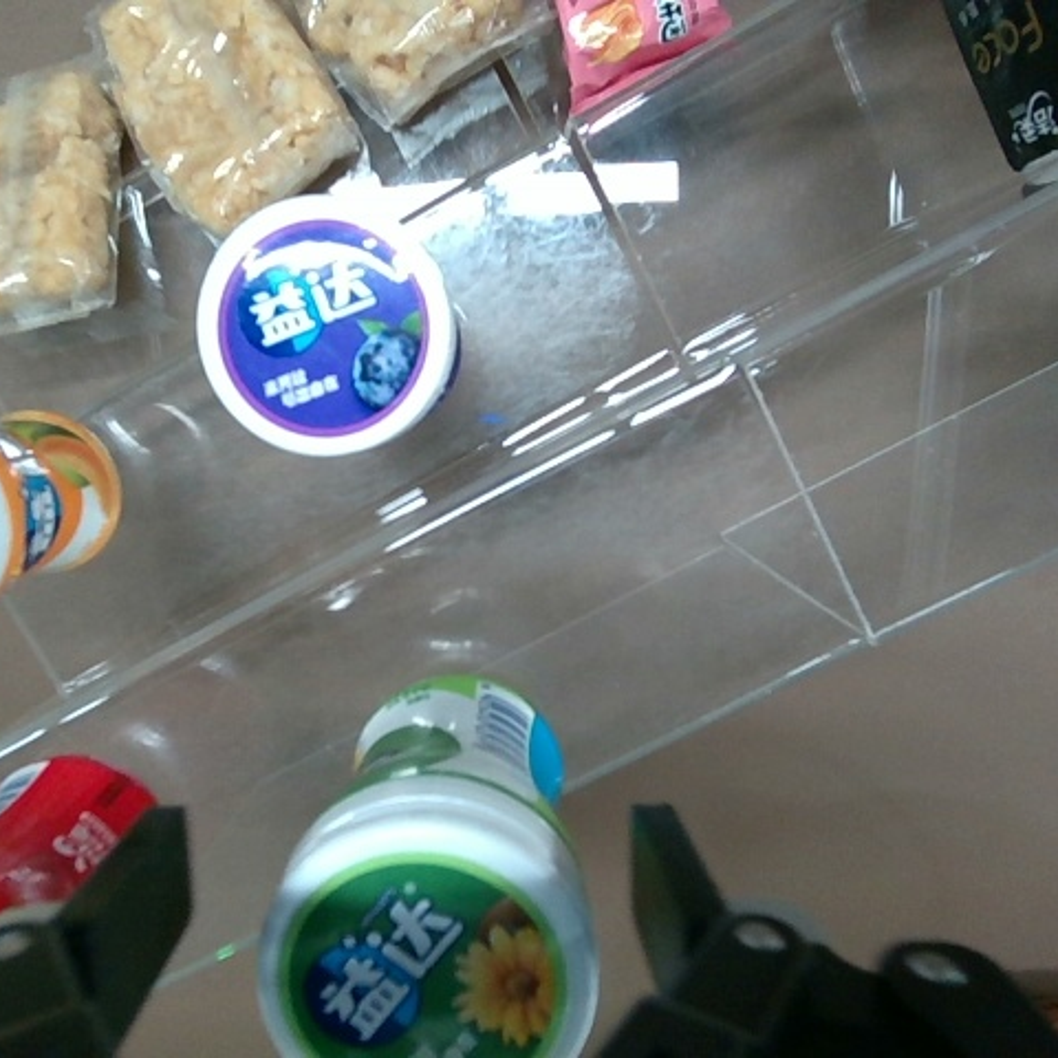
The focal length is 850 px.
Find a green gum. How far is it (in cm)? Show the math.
Position in the image: (428, 929)
Opposite edges: (287, 868), (578, 868)
Size in the image = 578 − 287 = 291 px
True size ≈ 4.6 cm
Distance from the camera = focal length × true size / size in the image = 850 × 4.6 / 291 = 13.4 cm
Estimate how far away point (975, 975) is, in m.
0.09
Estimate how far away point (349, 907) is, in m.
0.13
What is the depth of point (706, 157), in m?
0.33
